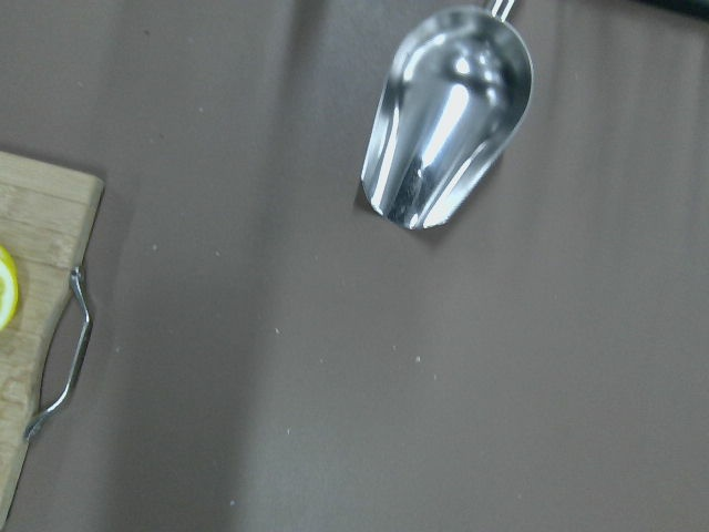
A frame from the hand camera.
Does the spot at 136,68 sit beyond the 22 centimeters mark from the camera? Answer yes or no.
Yes.
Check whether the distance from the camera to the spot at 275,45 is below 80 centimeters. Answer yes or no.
Yes.
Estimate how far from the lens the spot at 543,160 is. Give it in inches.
Approx. 15.3 inches.
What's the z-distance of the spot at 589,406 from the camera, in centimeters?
Approx. 37.7 centimeters.
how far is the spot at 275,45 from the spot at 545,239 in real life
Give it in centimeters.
Approx. 24.7 centimeters.
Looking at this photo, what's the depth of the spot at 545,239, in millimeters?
Approx. 384 millimeters.
